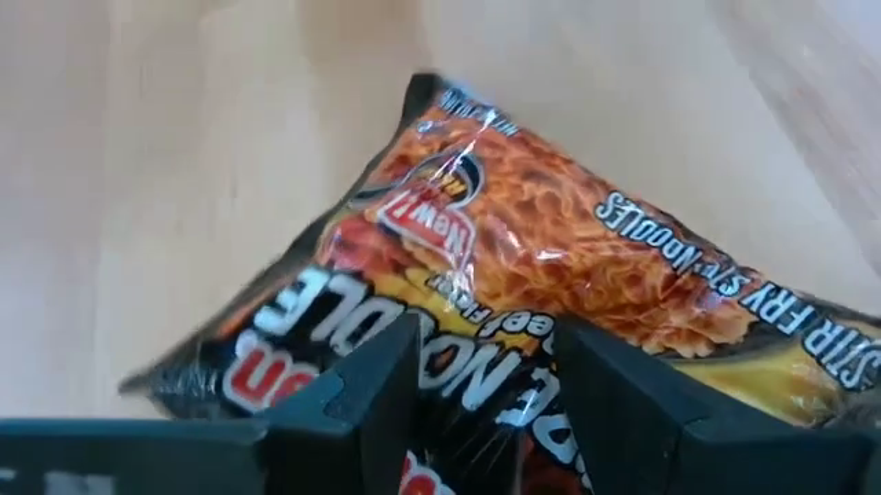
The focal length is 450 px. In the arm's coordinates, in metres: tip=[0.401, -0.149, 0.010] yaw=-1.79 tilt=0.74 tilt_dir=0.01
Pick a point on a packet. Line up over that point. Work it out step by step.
Packet: pixel (478, 235)
Going straight down, the gripper lands at: (487, 332)
Offset right in the image ~ 0.000 m
Offset up in the image ~ 0.025 m
Image right, in the arm's axes = (cos(yaw), sin(yaw)) = (cos(-1.79), sin(-1.79)) = (-0.217, -0.976)
Image up, in the arm's axes = (-sin(yaw), cos(yaw)) = (0.976, -0.217)
Move = offset right * image right + offset up * image up = 0.000 * (-0.217, -0.976) + 0.025 * (0.976, -0.217) = (0.024, -0.005) m
Goal = tip + move = (0.401, -0.149) + (0.024, -0.005) = (0.425, -0.154) m
Length of the move = sqrt(0.024**2 + (-0.005)**2) = 0.025 m
Lined up to begin with (within 0.02 m)? 0.025 >= 0.02, so no
